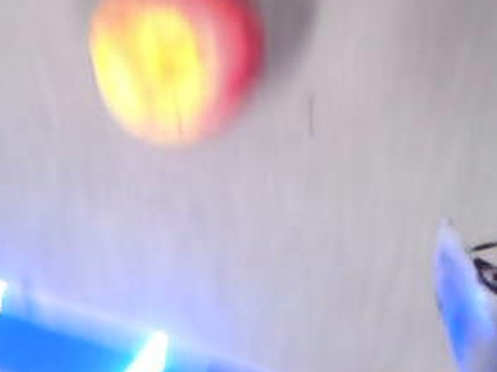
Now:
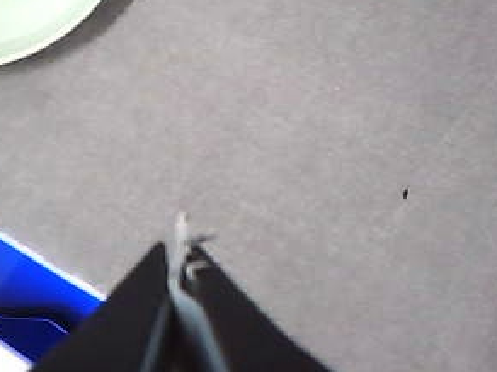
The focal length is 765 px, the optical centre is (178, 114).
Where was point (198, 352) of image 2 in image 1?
on the gripper
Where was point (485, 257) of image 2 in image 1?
[413, 181]
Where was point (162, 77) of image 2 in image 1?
[5, 44]
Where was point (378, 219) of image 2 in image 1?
[285, 163]
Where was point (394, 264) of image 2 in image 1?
[310, 211]
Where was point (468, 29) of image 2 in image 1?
out of view
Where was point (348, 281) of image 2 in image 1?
[263, 240]
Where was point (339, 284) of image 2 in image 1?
[255, 246]
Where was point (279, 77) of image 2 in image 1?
hidden
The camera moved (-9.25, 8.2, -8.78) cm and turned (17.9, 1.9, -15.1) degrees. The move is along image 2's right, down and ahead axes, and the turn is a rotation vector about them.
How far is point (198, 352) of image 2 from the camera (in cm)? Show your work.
In image 1: it moves with the camera, so can't triangulate
Estimated depth ≈ 10.1 cm
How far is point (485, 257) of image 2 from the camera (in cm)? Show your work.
In image 1: (413, 181)
Lens distortion: small
Without the rotation = (413, 181) rotated by (-17.9, -1.9, 15.1) degrees = (345, 496)
Shift in y = 496 − 257 = 239 px
Pixels from centre = 496 − 114 = 382 px
Depth = (focal length × move down − pixels from centre × move ahead) / shift = (765 × 8.2 − 382 × (-8.78)) / 239 = (6273 − (-3353.96)) / 239 = 9626.96 / 239 = 40.3 cm
